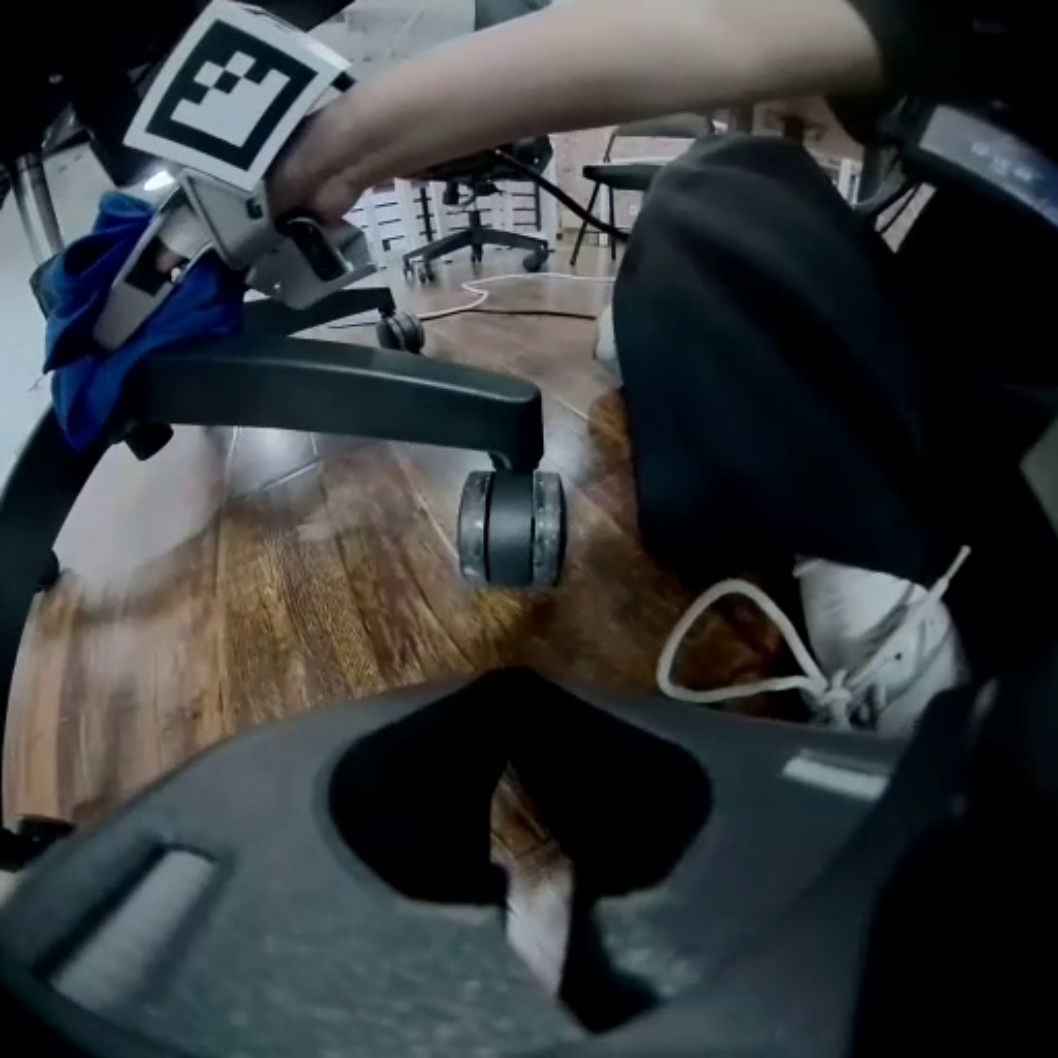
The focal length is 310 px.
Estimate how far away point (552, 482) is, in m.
0.14
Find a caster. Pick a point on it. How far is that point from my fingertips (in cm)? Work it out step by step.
Where the fingertips would meet: at (531, 662), depth ≈ 11.0 cm
Caster: at (513, 525), depth ≈ 13.0 cm
Ahead = object depth − fingertip depth = 13.0 − 11.0 = 2.0 cm
Right of the fingertips ≈ -0.7 cm
Down from the fingertips ≈ -5.1 cm
Total distance = √(ahead² + right² + down²) = √(2.0² + (-0.7)² + (-5.1)²) = 5.5 cm
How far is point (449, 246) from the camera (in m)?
0.89
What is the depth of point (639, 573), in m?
0.18
